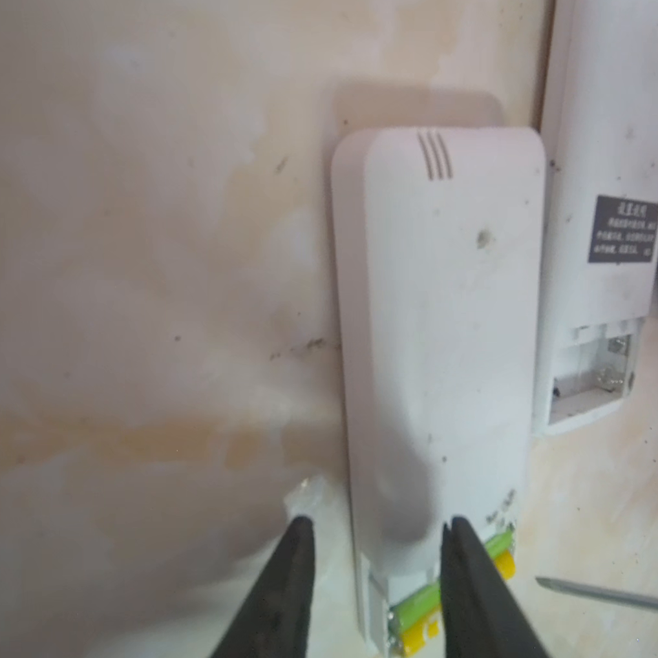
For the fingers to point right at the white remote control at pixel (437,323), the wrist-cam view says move up.
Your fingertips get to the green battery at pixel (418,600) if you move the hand 0.4 inches to the right, 0.8 inches down and 0.0 inches forward.
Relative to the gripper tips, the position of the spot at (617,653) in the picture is lower.
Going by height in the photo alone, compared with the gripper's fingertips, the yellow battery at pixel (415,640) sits lower.
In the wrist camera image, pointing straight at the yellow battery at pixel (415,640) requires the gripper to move down.
